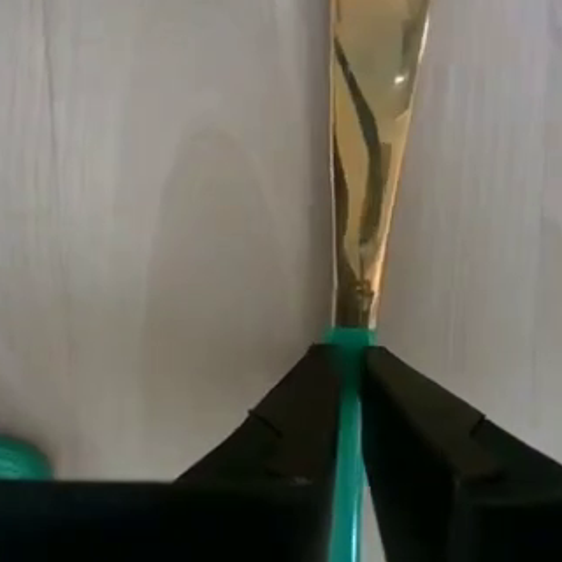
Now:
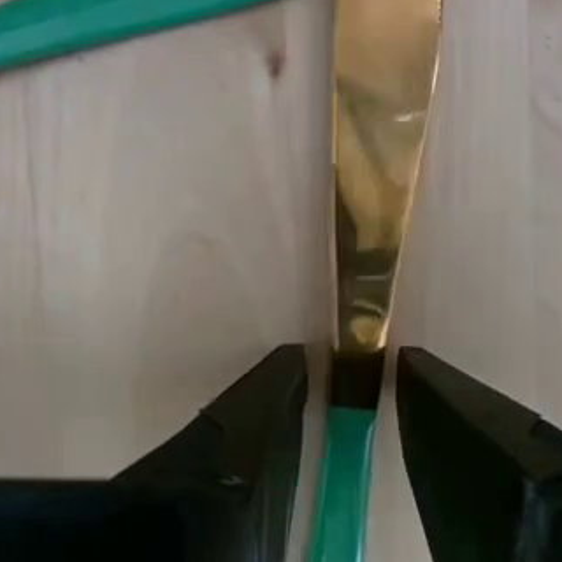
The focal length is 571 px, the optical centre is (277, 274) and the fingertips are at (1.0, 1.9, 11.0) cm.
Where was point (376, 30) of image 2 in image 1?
out of view
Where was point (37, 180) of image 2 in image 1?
[55, 66]
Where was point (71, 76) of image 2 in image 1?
out of view
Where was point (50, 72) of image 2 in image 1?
out of view
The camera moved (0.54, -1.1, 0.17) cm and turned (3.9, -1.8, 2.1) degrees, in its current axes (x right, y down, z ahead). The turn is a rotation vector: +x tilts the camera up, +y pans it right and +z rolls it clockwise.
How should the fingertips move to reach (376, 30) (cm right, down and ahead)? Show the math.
Match in image 1: out of view, so can't triangulate
Depth: about 9.3 cm
Right of the camera = (x - centre x) * depth / focal length = (376 - 277) * 9.3 / 571 = 1.6 cm
Down from the camera = (y - centre y) * depth / focal length = (30 - 274) * 9.3 / 571 = -4.0 cm
Offset = (right, down, depth) - fingertips = (1.6, -4.0, 9.3) - (1.0, 1.9, 11.0) = (0.6, -5.9, -1.7) cm
Between the fingers? no
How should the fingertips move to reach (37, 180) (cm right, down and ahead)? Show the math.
Match in image 1: (55, 66)
Lens distortion: small
With the camera's turn undone = (55, 66) rotated by (-3.9, 1.8, -2.1) degrees = (73, 119)
Shift in y = 119 - 180 = -61 px
Pixels from centre = 119 - 274 = -155 px
Depth = (focal length * move down - pixels from centre * move ahead) / shift = (571 * (-1.1) - (-155) * 0.17) / (-61) = (-628.1 - (-26.35)) / (-61) = -601.75 / (-61) = 9.9 cm
Right of the camera = (x - centre x) * depth / focal length = (37 - 277) * 9.9 / 571 = -4.2 cm
Down from the camera = (y - centre y) * depth / focal length = (180 - 274) * 9.9 / 571 = -1.6 cm
Offset = (right, down, depth) - fingertips = (-4.2, -1.6, 9.9) - (1.0, 1.9, 11.0) = (-5.2, -3.5, -1.1) cm
Between the fingers? no
